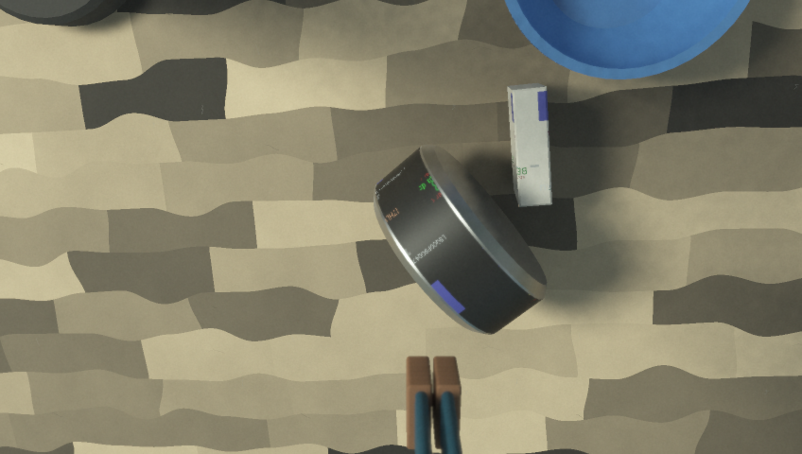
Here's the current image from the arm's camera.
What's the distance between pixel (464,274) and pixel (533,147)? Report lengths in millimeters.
about 68 millimeters
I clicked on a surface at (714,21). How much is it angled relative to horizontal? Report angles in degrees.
about 83 deg
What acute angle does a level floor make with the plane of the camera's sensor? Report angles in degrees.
about 17 deg
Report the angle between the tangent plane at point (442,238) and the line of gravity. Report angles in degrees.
about 74 deg
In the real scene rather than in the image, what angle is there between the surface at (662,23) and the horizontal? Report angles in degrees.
about 50 deg
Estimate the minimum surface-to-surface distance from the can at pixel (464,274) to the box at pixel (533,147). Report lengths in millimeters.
about 11 millimeters
